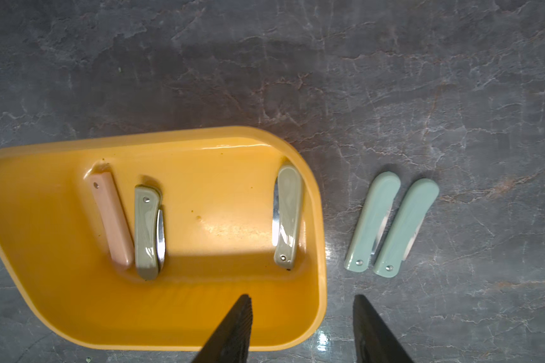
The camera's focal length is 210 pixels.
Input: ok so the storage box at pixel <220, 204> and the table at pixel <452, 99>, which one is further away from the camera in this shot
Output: The storage box
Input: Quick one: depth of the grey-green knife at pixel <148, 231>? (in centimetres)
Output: 21.3 centimetres
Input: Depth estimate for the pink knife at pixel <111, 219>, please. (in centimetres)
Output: 21.1 centimetres
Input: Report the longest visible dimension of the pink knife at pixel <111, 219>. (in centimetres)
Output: 9.5 centimetres
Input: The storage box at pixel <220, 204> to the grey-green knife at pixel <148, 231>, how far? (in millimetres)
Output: 79 millimetres
